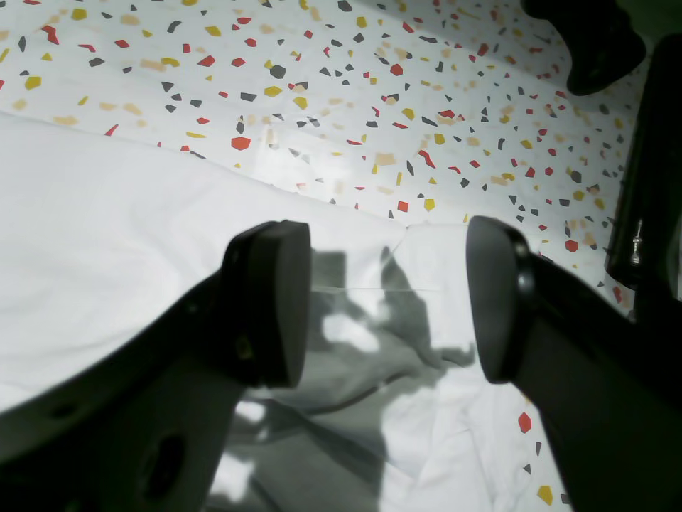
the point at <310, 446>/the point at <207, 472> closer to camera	the point at <207, 472>
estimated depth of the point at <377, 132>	34.3 cm
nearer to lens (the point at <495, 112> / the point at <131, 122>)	the point at <131, 122>
